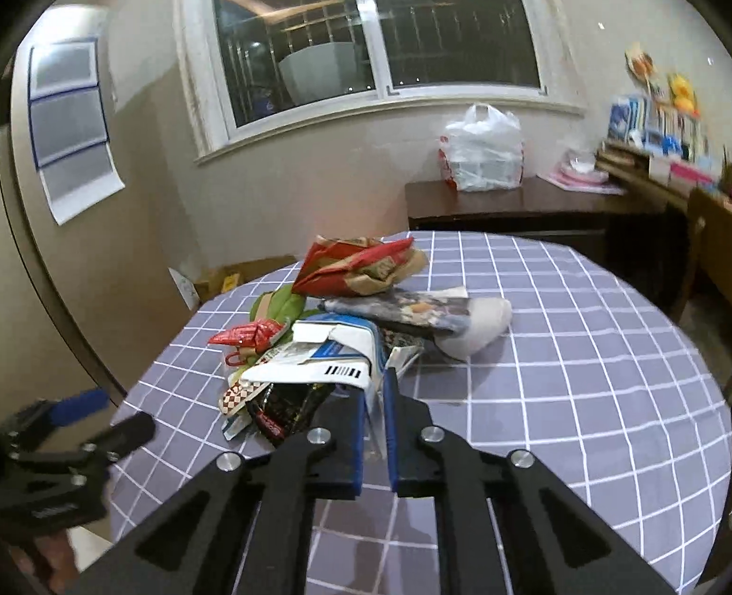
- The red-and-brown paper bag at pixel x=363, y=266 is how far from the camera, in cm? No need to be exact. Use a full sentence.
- The red-and-brown paper bag at pixel x=363, y=266 appears at a camera distance of 21 centimeters.
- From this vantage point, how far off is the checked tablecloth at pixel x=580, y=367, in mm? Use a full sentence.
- The estimated depth of the checked tablecloth at pixel x=580, y=367 from the camera is 172 millimeters.
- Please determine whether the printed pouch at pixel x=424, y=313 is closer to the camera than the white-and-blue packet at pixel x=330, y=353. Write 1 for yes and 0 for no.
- 0
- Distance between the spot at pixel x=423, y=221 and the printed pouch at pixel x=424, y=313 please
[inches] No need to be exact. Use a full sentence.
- Taking depth into account, the spot at pixel x=423, y=221 and the printed pouch at pixel x=424, y=313 are 21 inches apart.
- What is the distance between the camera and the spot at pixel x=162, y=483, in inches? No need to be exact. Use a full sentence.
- The z-distance from the camera to the spot at pixel x=162, y=483 is 6 inches.
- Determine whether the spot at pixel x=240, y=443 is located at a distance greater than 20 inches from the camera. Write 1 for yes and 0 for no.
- 0
